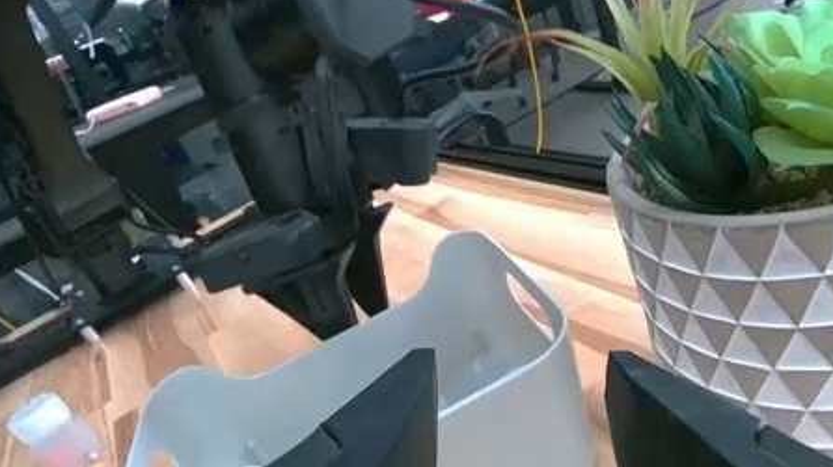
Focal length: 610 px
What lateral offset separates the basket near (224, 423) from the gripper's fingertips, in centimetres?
From here, 14.9 cm to the left.
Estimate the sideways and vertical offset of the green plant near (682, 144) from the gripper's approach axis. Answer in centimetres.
The gripper should go 5.2 cm to the right and 2.7 cm up.
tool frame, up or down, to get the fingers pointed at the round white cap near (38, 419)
It's down in the gripper's frame.
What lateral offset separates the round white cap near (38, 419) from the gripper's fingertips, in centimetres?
From here, 30.2 cm to the left.
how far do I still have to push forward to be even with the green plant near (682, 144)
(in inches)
About 3.5 in.
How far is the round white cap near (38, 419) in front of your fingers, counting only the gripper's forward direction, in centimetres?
The round white cap near (38, 419): 24.3 cm.
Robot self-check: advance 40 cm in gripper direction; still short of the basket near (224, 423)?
No.
